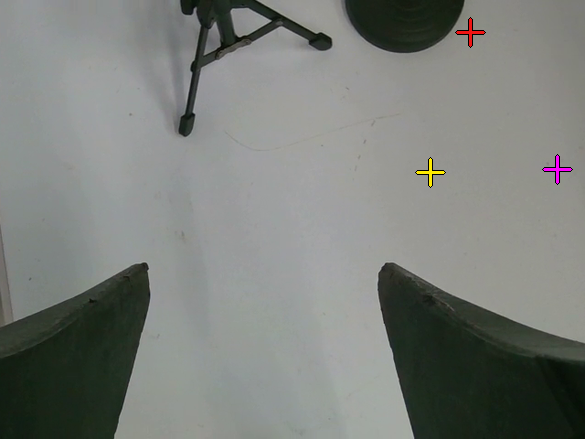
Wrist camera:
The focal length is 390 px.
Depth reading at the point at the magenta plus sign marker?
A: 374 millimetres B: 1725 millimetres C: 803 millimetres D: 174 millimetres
A

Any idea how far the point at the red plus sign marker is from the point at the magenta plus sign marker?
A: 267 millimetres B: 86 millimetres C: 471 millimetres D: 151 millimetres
D

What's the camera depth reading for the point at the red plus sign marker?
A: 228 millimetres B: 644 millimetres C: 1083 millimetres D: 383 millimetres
D

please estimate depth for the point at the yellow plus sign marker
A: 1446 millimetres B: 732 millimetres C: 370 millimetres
C

